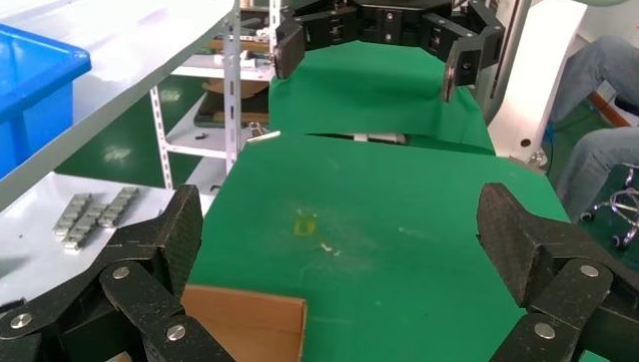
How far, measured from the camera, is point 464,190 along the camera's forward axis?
0.81 m

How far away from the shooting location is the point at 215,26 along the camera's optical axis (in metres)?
0.62

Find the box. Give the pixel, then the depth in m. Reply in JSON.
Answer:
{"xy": [253, 329], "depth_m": 0.530}

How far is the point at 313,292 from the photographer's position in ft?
1.93

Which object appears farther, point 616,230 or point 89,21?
point 616,230

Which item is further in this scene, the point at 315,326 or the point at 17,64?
the point at 315,326

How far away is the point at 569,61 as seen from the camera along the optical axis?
186.4 centimetres

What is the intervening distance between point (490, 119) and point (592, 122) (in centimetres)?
156.8

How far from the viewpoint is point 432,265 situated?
644 mm

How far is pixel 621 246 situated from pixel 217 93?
6.857ft

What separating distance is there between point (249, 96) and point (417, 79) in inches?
29.43

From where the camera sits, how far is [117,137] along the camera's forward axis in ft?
7.75

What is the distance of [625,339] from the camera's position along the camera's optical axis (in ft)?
0.32

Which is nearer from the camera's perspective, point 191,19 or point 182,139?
point 191,19

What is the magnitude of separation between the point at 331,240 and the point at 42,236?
56.4 cm

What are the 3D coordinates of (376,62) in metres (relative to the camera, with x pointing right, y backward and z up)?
(0.181, -1.397, 0.381)

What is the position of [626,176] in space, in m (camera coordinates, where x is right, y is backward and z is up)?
(1.744, -2.502, 0.024)

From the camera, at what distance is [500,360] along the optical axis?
0.255 ft
